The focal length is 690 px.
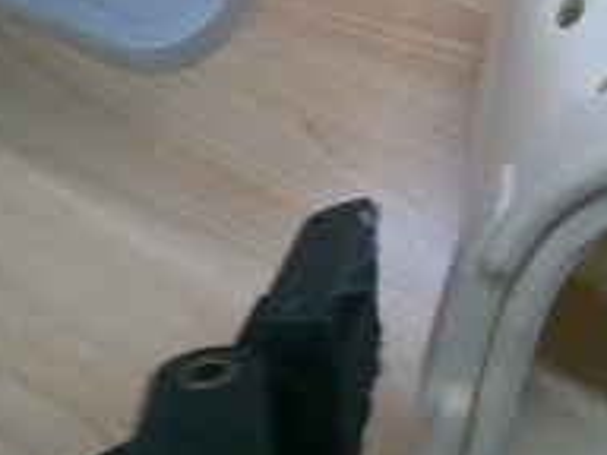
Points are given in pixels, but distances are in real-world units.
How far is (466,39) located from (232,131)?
7.5 cm

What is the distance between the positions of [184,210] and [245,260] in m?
0.024

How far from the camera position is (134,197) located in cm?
21.0

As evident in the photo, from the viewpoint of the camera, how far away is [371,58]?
0.206 meters

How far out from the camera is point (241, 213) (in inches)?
7.88

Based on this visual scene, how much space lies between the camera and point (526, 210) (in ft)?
0.271

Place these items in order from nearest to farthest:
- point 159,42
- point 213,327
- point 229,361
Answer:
point 229,361 → point 213,327 → point 159,42

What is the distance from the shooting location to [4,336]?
0.206 metres

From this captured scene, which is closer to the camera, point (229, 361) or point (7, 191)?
point (229, 361)

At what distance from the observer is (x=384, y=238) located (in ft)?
0.615

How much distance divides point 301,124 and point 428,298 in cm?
6.4

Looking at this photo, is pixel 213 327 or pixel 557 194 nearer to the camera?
pixel 557 194

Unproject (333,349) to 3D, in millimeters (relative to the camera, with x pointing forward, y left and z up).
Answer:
(74, -3, -13)

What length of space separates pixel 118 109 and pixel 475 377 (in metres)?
0.161

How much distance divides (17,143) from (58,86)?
0.021 metres

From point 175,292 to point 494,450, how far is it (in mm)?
123

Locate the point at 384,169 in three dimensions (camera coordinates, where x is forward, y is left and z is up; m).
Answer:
(0.194, -0.023, 0.017)

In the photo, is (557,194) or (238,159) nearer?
(557,194)

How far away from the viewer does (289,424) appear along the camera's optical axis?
3.03 inches

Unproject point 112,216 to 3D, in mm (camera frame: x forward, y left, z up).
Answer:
(209, 52, 3)

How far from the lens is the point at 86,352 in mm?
198

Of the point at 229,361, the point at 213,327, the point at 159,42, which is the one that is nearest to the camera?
the point at 229,361

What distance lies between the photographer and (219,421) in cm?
6.5
